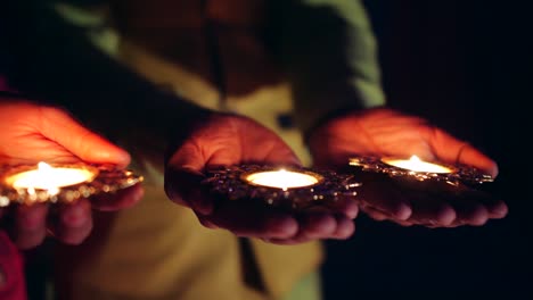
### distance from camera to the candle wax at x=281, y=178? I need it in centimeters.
Roughly 36.2 cm.

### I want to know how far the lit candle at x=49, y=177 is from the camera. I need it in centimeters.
The lit candle at x=49, y=177 sits about 34.4 cm away.

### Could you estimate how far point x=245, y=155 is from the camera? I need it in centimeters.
Depth: 38.8 cm.

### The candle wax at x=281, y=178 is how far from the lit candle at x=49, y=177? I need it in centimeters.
They're about 11.1 cm apart.

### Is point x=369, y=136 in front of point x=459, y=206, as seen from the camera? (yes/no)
no

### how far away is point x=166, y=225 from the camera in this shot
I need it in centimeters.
Point x=166, y=225 sits about 46.1 cm away.

